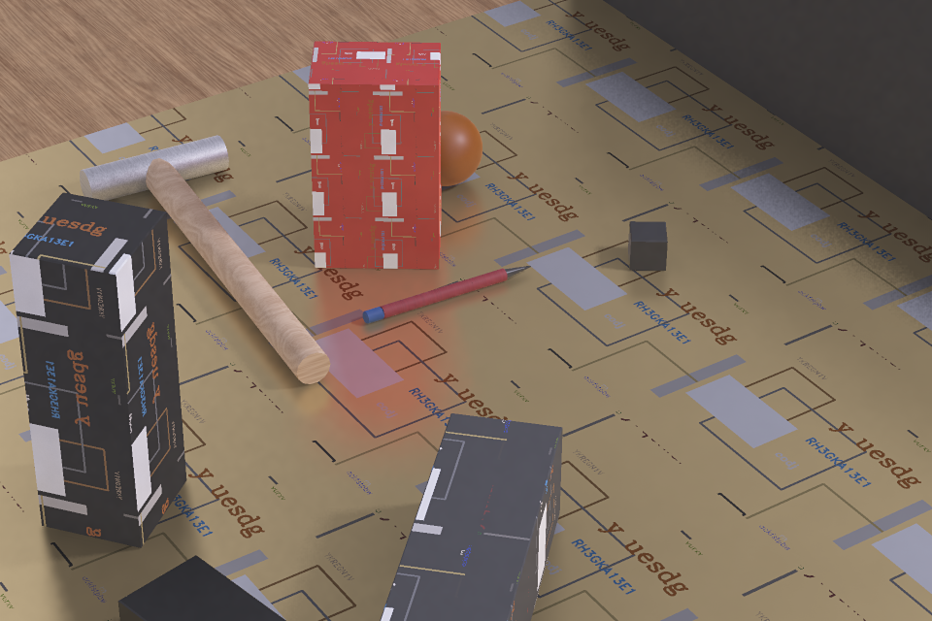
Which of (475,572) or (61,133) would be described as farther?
(61,133)

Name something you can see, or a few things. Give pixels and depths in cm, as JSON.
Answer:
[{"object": "cube", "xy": [648, 245], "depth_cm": 177.8}, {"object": "box", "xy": [100, 367], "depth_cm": 146.2}]

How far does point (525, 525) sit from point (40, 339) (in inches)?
12.05

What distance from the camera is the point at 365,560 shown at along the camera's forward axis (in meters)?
1.528

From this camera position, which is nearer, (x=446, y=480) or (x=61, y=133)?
(x=446, y=480)

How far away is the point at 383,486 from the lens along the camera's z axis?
5.207 feet

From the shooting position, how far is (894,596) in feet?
4.931

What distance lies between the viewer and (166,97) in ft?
12.260

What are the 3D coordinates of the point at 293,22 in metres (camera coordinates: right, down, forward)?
(-0.273, -0.455, 3.932)

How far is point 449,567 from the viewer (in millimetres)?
1417

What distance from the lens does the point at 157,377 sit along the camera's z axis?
4.952ft

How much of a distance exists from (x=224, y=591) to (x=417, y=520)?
0.119 meters

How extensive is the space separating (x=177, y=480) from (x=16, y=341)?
21.0 centimetres

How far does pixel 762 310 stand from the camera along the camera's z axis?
1.750m

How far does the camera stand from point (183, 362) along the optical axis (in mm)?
1696

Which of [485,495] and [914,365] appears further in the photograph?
[914,365]

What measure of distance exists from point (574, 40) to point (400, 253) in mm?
370

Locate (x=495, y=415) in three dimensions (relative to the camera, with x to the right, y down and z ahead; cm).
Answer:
(2.0, 7.0, 164.9)
